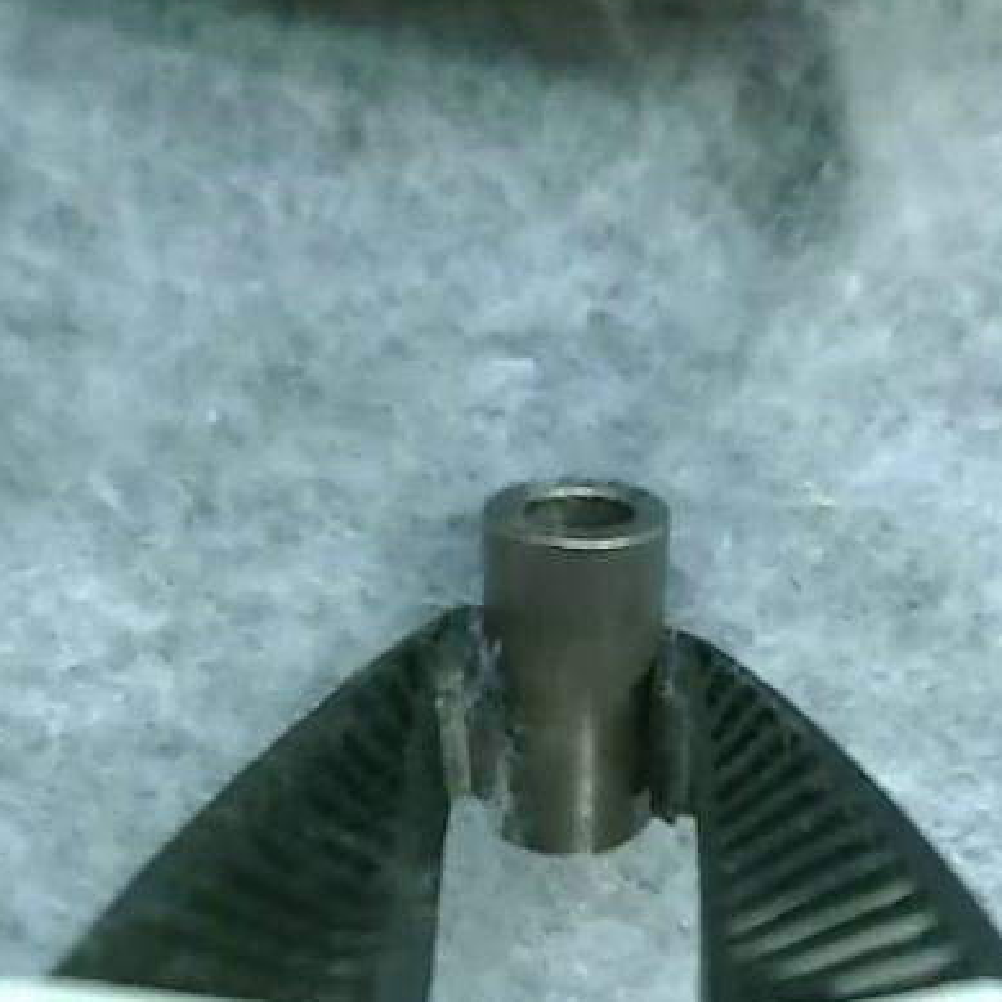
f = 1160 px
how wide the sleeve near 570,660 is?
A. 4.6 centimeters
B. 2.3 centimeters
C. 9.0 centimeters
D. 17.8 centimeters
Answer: B.
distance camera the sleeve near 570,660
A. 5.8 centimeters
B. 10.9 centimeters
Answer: B.
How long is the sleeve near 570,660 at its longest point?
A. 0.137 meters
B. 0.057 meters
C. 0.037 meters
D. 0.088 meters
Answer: C.
